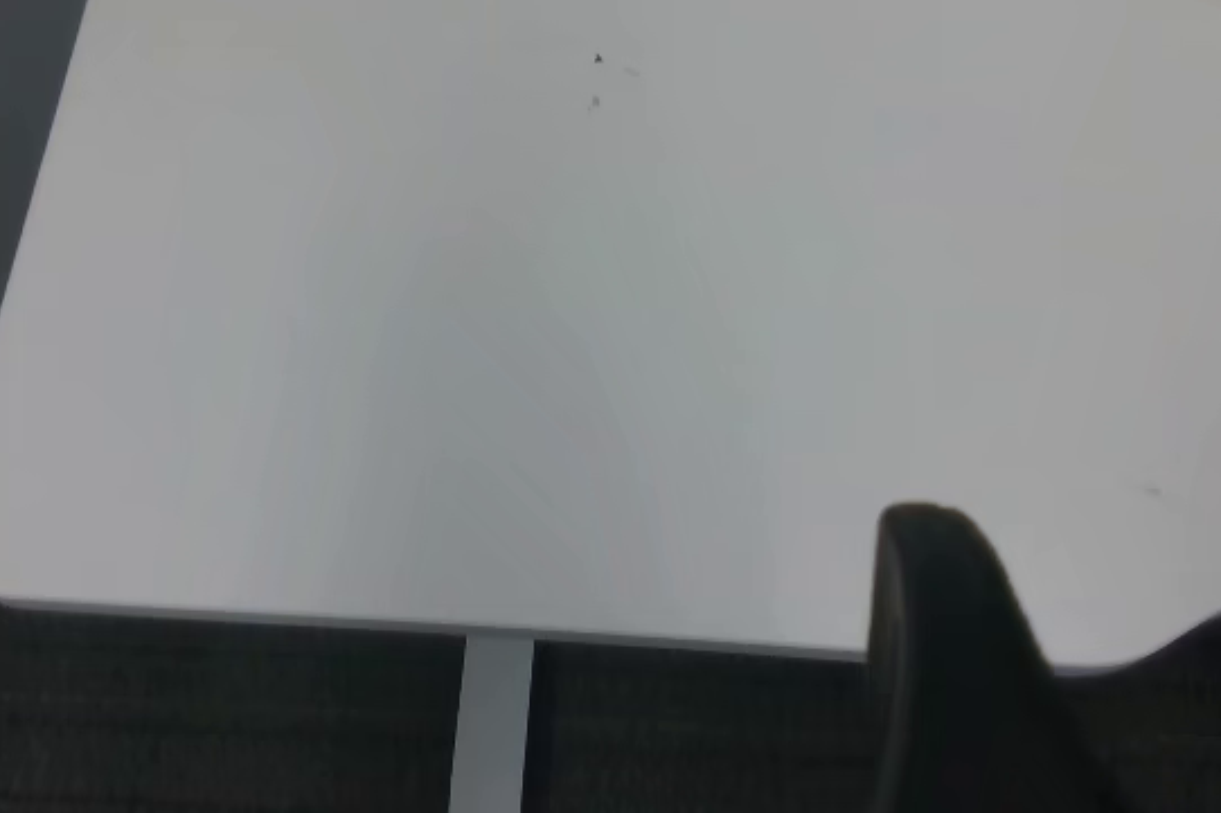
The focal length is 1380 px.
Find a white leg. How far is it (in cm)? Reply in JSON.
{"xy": [492, 712], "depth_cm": 123.8}
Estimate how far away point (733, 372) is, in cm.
50.3
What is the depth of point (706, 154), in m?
0.54
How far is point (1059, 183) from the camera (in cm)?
53.5
